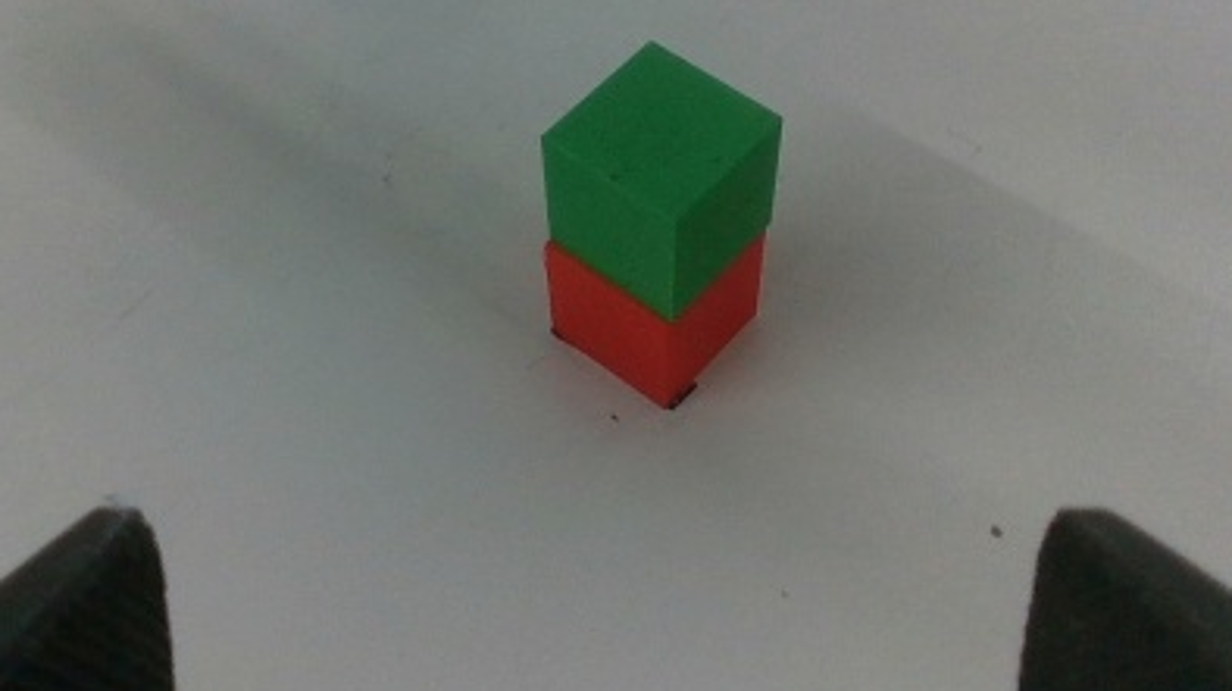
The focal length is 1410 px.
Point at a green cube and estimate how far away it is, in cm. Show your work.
Position in the image: (661, 148)
Opposite edges: (579, 258), (742, 95)
Apparent size = sqrt((742 - 579)^2 + (258 - 95)^2) = 231 px
Actual size: about 7.0 cm
Distance from the camera = focal length * actual size / apparent size = 1410 * 7.0 / 231 = 42.7 cm
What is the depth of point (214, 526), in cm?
45.8
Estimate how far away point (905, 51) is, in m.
0.552
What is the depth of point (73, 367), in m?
0.498
